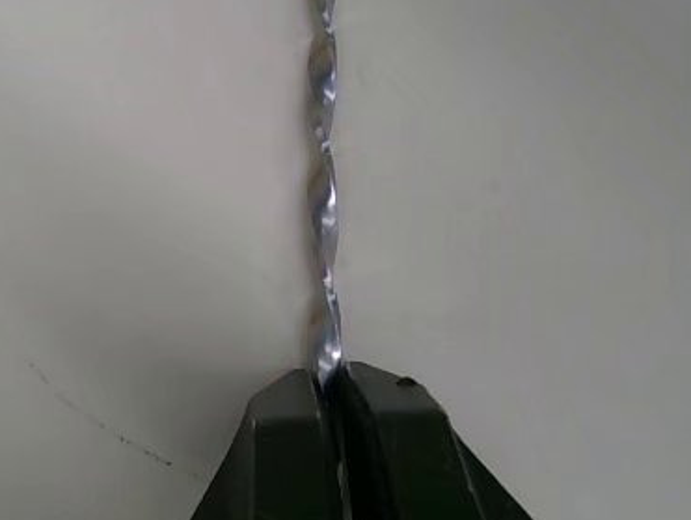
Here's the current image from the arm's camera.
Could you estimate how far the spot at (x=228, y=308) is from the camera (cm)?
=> 10.5
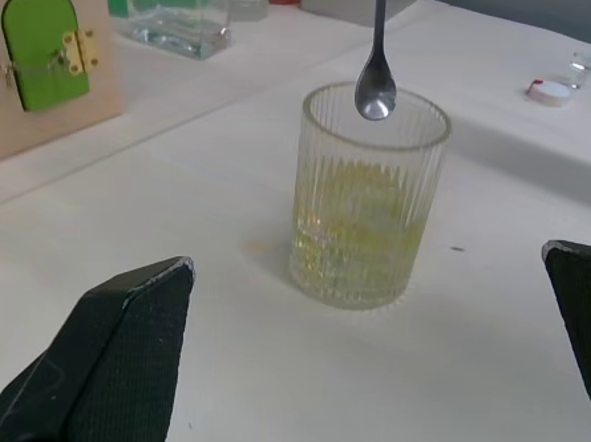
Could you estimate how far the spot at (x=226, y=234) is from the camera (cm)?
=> 30.8
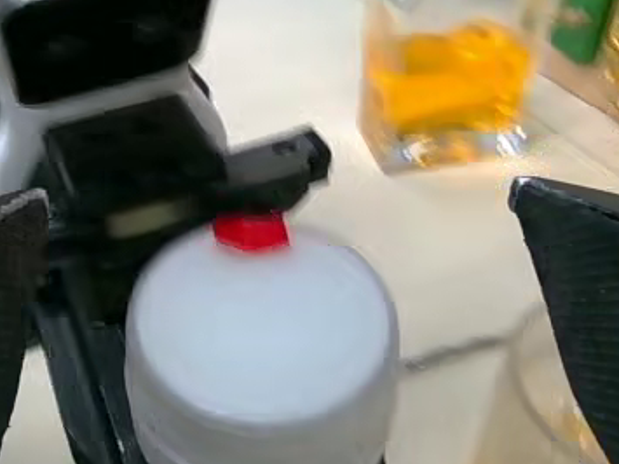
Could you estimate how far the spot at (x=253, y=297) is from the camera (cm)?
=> 10.8
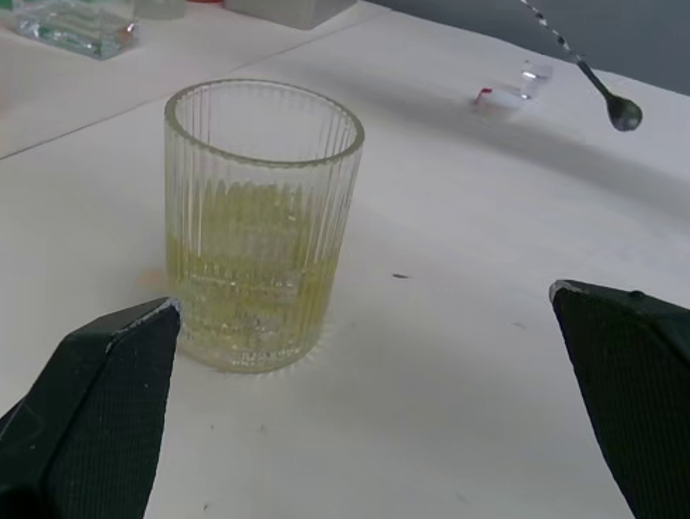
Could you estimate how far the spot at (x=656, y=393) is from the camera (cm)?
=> 7.4
